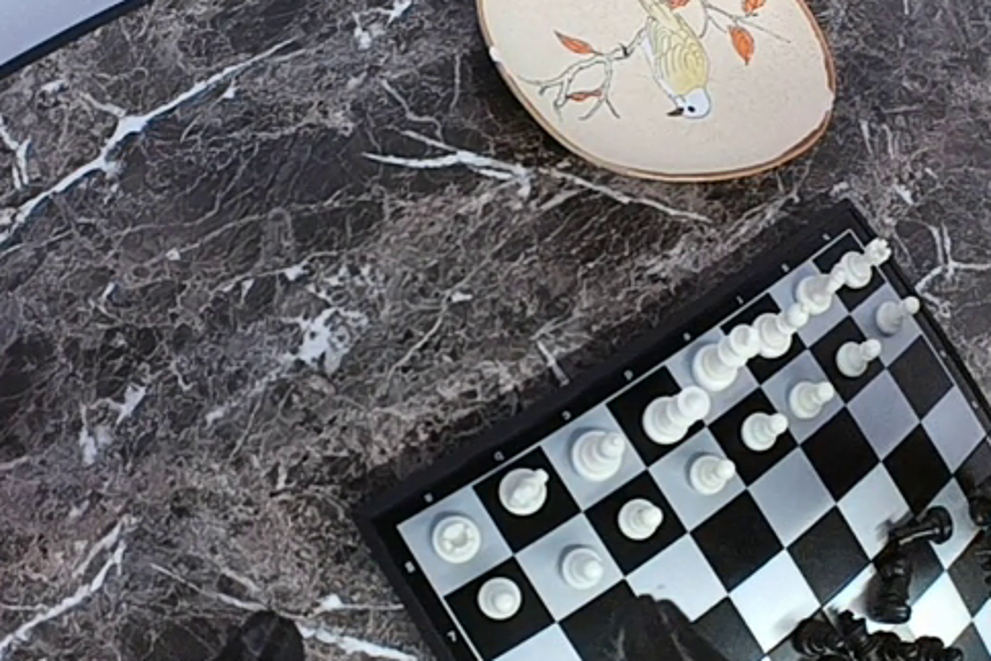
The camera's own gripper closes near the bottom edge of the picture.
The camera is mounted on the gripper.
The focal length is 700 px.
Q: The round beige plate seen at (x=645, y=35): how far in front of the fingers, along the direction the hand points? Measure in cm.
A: 31.9 cm
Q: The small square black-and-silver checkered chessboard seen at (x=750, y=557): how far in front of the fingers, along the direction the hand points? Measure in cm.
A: 12.0 cm
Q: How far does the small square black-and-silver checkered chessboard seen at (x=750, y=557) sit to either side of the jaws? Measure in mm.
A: 119 mm right
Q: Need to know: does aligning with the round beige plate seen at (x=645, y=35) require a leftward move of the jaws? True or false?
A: false
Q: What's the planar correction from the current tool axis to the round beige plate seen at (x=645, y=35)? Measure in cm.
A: 10.3 cm right and 5.7 cm up
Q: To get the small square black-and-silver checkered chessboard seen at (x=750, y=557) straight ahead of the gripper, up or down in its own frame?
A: down
